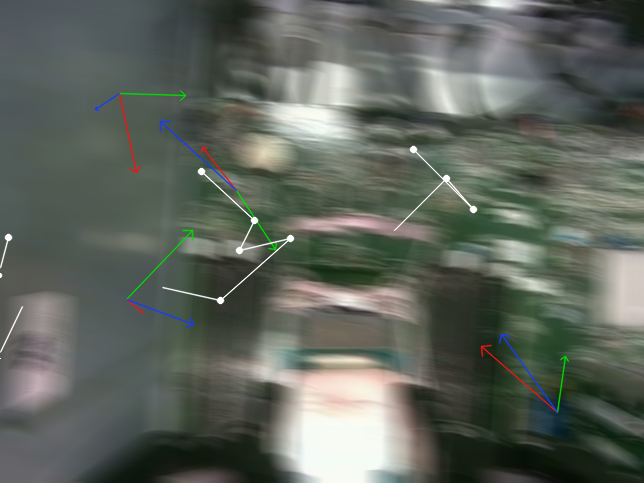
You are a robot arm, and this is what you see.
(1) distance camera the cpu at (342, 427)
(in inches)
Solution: The depth is 5.9 inches.
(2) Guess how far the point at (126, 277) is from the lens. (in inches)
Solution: Close to 6.2 inches.
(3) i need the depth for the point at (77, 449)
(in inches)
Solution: It's roughly 5.2 inches from the lens.
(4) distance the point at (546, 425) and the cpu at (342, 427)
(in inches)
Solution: Around 5.3 inches, point to point.
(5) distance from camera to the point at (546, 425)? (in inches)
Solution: 8.5 inches.
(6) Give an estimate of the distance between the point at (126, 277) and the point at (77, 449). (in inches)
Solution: 2.5 inches or so.
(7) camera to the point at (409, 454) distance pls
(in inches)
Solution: I'd estimate 5.2 inches.
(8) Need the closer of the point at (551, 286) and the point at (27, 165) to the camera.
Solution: The point at (27, 165), by the look of it.
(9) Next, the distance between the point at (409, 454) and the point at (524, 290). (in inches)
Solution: Just about 5.2 inches.
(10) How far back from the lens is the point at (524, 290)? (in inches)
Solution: Estimated at 8.8 inches.
